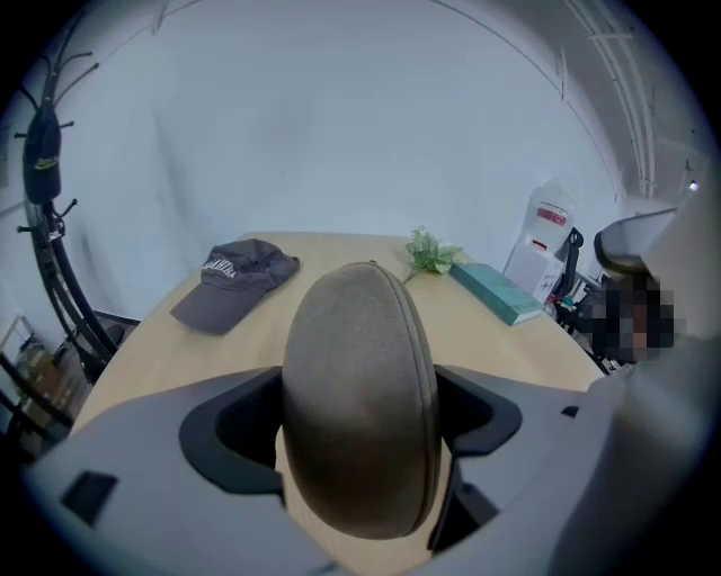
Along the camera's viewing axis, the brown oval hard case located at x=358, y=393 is 2.6 in out.
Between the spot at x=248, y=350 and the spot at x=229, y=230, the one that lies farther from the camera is the spot at x=229, y=230.
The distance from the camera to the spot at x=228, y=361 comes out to 7.7 in.
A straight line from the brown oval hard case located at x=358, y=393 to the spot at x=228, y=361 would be 9.2 in long.
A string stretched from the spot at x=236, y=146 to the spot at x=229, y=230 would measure 16.7 in.
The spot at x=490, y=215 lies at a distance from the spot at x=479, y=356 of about 44.8 in.
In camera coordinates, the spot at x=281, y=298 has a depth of 13.2 in.
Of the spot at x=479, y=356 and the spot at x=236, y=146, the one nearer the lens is the spot at x=479, y=356.
